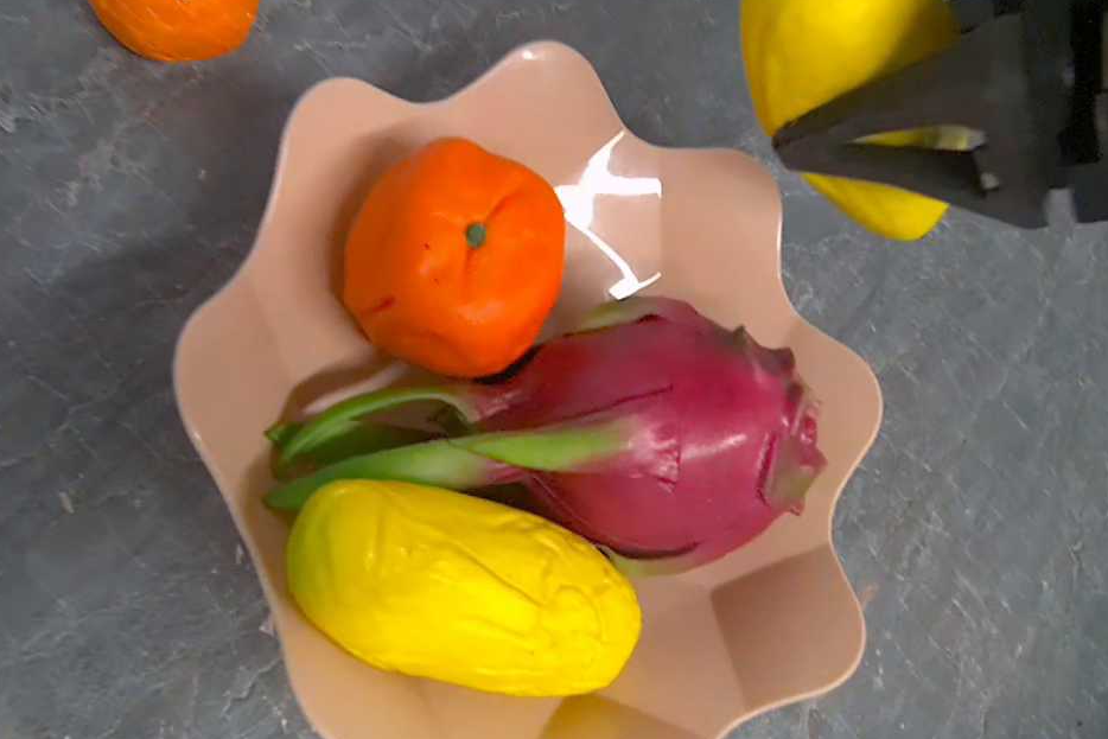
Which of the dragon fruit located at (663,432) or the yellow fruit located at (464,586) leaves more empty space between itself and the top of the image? the yellow fruit
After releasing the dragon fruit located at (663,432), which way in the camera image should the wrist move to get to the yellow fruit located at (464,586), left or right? left
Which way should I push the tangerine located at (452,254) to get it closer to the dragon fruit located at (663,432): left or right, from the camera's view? right
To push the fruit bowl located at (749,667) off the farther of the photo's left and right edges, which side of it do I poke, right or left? right
